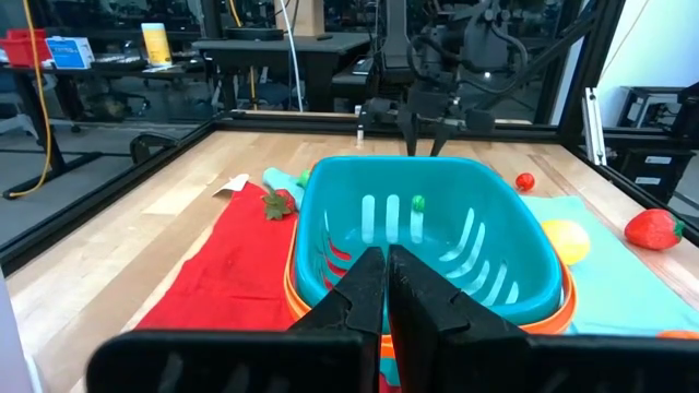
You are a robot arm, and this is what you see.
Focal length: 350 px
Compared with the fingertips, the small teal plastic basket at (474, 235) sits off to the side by 0.10 m right.
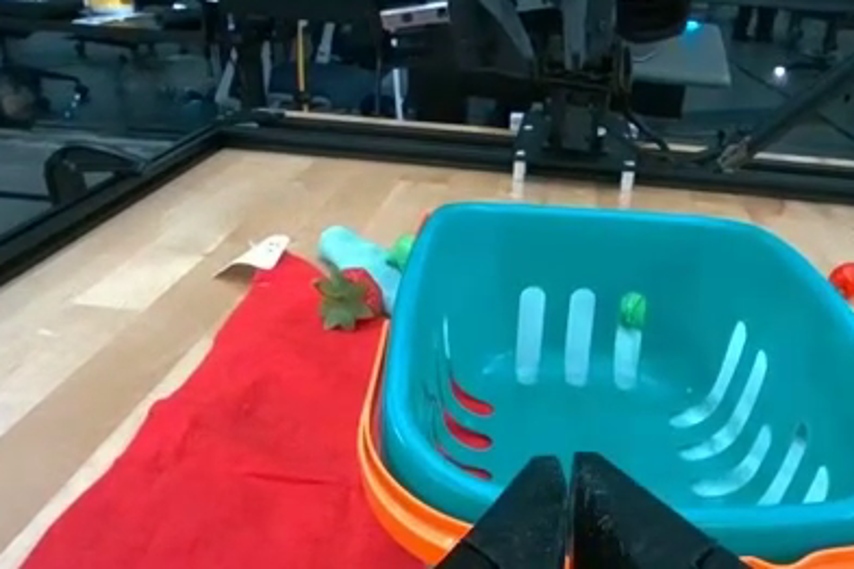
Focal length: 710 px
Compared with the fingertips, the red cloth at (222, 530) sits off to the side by 0.12 m left.
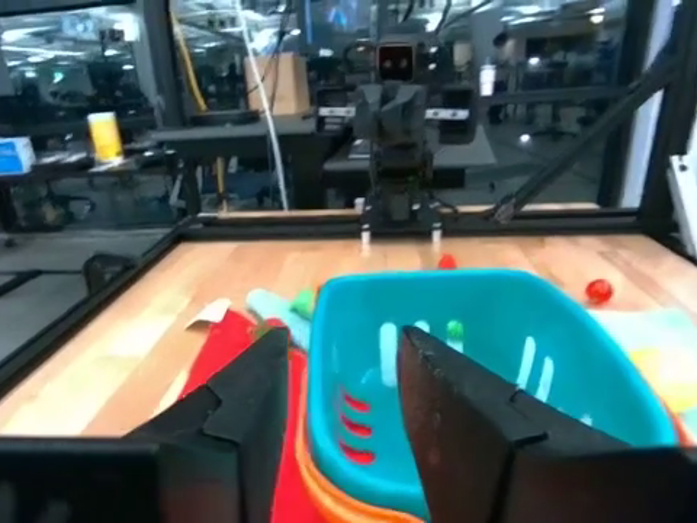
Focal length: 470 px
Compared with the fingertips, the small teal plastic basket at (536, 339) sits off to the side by 0.15 m right.
